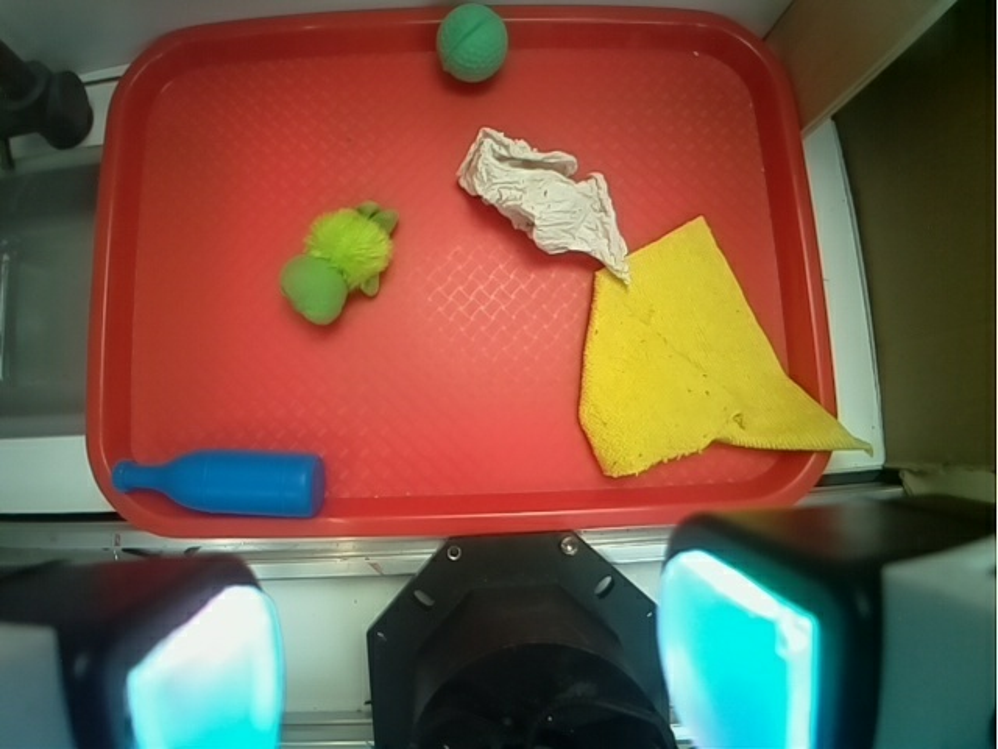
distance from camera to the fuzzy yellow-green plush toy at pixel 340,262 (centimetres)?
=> around 27.0 centimetres
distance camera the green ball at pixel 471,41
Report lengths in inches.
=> around 11.2 inches
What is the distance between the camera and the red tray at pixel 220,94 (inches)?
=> around 12.2 inches
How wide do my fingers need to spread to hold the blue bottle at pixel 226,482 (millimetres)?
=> around 33 millimetres
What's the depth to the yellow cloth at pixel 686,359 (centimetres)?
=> around 28.3 centimetres
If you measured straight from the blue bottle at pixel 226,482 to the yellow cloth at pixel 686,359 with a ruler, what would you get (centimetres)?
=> around 25.2 centimetres
